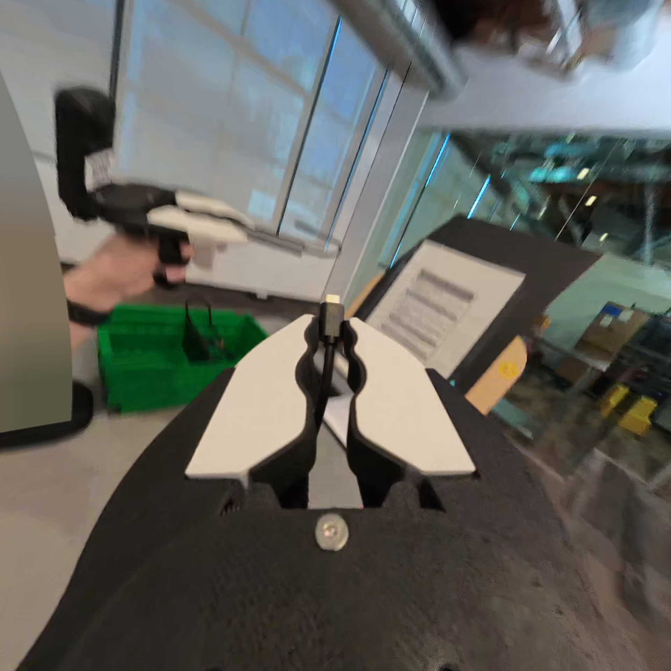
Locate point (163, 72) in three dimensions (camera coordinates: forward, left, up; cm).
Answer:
(212.9, 129.9, 198.6)

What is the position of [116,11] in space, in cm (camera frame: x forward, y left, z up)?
(186.7, 145.2, 215.0)

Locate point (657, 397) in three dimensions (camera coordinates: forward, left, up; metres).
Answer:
(4.221, -4.824, -0.925)

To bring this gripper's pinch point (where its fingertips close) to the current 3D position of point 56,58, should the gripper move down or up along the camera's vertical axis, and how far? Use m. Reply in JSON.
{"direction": "up", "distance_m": 1.776}

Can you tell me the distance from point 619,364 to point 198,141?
20.875 ft

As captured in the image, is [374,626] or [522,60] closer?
[374,626]

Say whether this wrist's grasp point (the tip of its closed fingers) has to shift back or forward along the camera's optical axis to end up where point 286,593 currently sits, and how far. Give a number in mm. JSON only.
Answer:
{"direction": "back", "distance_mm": 102}

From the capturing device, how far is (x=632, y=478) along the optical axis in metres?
2.724

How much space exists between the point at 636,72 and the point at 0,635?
3531mm

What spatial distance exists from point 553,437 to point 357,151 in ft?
12.628

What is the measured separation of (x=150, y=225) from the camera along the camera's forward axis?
0.869ft

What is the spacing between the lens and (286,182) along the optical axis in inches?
120.96

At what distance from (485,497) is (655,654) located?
220.8 cm

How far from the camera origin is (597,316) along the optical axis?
4651 millimetres

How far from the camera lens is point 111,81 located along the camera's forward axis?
199.8cm

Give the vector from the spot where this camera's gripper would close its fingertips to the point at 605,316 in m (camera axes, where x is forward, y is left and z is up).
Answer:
(4.430, -4.383, 0.308)

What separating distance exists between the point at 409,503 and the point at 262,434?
38mm

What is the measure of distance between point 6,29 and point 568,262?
3.112 m

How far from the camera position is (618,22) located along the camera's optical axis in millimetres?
1687

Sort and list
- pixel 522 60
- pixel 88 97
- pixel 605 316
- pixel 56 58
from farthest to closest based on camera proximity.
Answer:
pixel 605 316
pixel 522 60
pixel 56 58
pixel 88 97

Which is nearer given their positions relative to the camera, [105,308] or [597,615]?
[597,615]

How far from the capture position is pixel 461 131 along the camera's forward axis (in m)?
2.883

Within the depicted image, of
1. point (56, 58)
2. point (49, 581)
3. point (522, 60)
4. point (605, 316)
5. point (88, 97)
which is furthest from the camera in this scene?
point (605, 316)

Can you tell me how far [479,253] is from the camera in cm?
52.6

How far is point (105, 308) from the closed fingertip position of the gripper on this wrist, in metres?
0.330

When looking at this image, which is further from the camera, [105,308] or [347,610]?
[105,308]

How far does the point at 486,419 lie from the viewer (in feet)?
0.252
